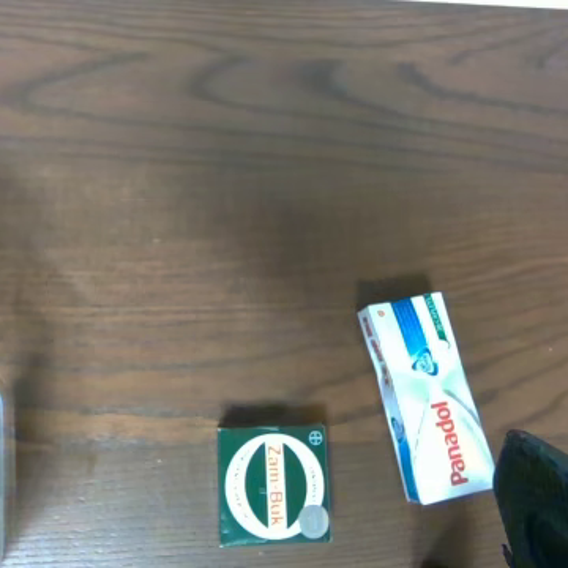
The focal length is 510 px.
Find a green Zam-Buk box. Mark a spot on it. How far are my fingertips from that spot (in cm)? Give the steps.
Where the fingertips would meet: pixel (240, 469), depth ≈ 9.5 cm
Green Zam-Buk box: pixel (272, 458), depth ≈ 29.0 cm
Forward = object depth − fingertip depth = 29.0 − 9.5 = 19.5 cm
Right of the fingertips ≈ 1.8 cm
Down from the fingertips ≈ 6.5 cm
Distance = √(forward² + right² + down²) = √(19.5² + 1.8² + 6.5²) = 20.6 cm
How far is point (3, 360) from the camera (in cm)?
31.6
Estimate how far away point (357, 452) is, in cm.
32.0
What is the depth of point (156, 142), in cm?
36.6
